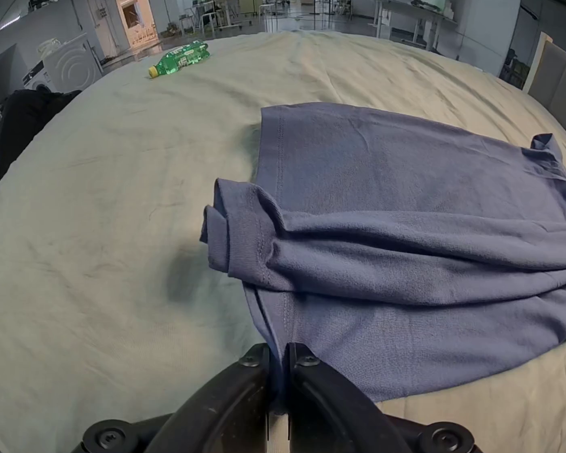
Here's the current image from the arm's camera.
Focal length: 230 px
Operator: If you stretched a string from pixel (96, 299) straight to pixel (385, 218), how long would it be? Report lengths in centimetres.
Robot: 22.3cm.
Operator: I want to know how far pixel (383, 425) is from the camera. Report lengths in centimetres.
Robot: 4.4cm.
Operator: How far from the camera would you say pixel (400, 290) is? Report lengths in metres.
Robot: 0.127m.
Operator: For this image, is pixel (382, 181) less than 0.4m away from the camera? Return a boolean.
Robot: True
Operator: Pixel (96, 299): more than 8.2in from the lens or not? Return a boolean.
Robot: False
